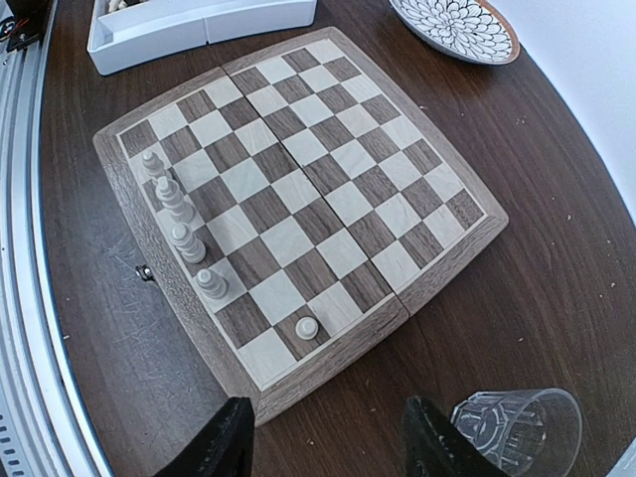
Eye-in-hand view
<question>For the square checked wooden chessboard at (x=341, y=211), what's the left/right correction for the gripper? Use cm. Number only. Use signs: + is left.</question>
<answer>-1.2</answer>
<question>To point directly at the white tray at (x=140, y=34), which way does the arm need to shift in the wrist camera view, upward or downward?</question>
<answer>up</answer>
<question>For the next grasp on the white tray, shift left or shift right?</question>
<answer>left</answer>
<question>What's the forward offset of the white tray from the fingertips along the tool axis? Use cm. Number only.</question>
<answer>27.8</answer>
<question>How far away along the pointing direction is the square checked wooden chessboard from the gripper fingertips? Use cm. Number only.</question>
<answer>18.7</answer>
